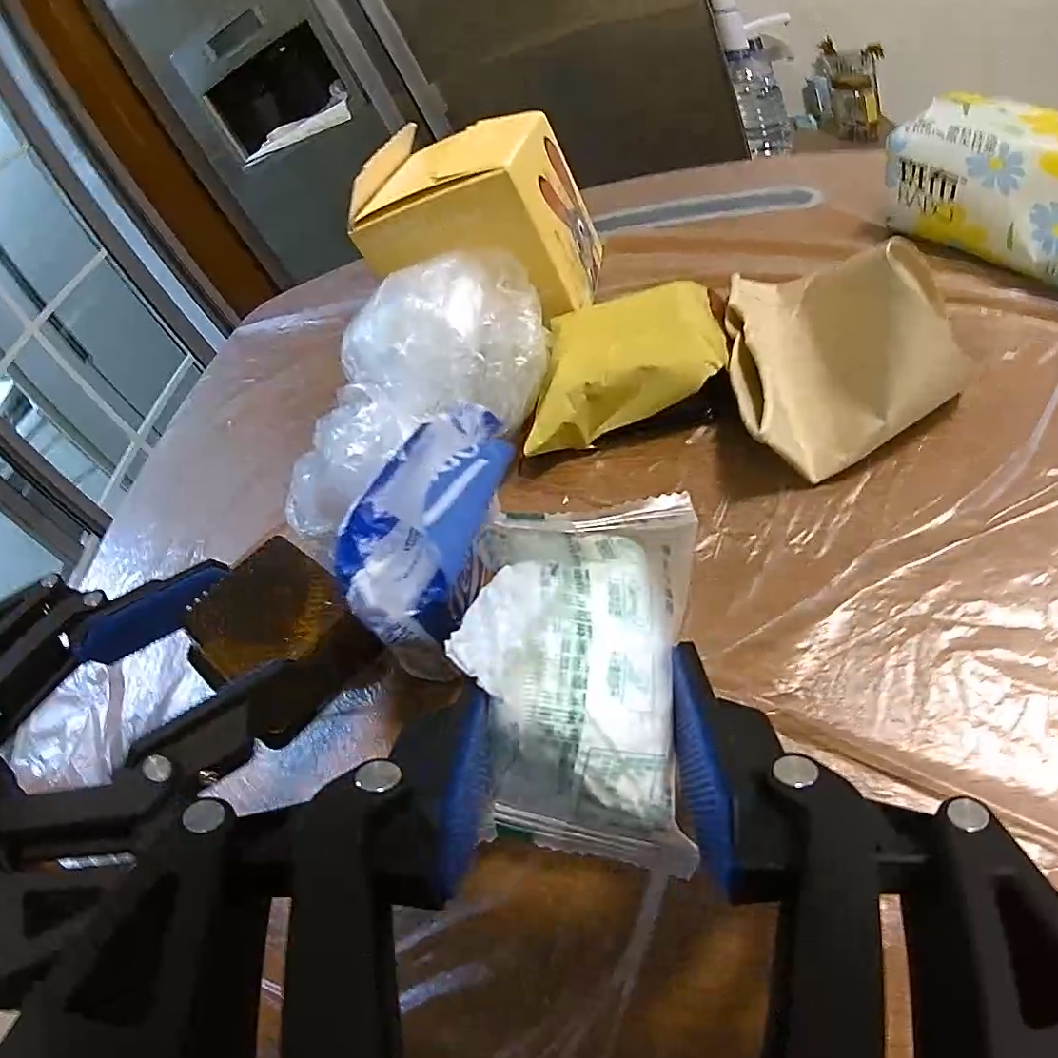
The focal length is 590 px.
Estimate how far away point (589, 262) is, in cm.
25.1
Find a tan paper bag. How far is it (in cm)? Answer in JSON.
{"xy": [845, 355], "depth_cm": 16.3}
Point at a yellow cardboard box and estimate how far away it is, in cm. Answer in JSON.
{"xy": [497, 183], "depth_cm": 18.0}
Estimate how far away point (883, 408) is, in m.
0.148
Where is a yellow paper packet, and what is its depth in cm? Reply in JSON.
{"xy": [628, 355], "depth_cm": 18.5}
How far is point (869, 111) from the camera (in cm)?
101.7
